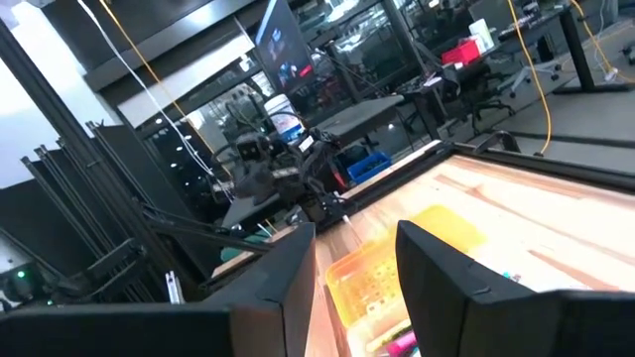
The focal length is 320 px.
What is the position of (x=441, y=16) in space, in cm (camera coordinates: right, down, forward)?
(128.5, -178.1, 347.3)

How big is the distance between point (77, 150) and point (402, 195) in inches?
28.06

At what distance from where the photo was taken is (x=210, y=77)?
365.4 centimetres

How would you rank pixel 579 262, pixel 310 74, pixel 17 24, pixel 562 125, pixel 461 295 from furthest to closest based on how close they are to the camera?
1. pixel 17 24
2. pixel 562 125
3. pixel 310 74
4. pixel 579 262
5. pixel 461 295

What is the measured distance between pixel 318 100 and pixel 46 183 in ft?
8.234

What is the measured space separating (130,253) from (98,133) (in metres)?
2.350

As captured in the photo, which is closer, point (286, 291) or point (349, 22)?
point (286, 291)

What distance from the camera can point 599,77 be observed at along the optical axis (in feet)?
9.425

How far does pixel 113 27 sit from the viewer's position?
3.362m

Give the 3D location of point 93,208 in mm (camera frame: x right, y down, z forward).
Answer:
(-1858, 237, 2569)

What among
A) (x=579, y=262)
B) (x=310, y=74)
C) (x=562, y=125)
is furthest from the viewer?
(x=562, y=125)

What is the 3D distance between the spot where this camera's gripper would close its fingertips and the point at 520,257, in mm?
371

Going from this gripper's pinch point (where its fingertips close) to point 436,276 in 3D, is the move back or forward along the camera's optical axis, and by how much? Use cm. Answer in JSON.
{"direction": "back", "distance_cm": 3.8}

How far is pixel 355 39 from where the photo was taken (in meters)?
3.673

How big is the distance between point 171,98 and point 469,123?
3348 millimetres

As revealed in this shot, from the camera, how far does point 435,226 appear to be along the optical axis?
0.505m

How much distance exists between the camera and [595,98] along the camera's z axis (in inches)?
104.03

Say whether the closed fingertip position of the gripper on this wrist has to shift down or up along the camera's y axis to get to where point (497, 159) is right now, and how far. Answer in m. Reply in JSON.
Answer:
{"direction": "up", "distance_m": 0.059}

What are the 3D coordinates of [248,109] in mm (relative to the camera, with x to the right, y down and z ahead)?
(-877, -822, 3765)

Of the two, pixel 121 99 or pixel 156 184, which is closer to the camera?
pixel 156 184

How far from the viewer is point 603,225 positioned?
36.5cm

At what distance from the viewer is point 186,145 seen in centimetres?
370.9

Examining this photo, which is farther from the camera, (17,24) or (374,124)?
(17,24)

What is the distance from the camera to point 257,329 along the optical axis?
0.046 metres

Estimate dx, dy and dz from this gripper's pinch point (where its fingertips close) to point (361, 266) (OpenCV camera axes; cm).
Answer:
(5.0, 11.9, 39.9)

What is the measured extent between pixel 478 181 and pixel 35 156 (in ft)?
10.541

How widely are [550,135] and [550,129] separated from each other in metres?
0.115
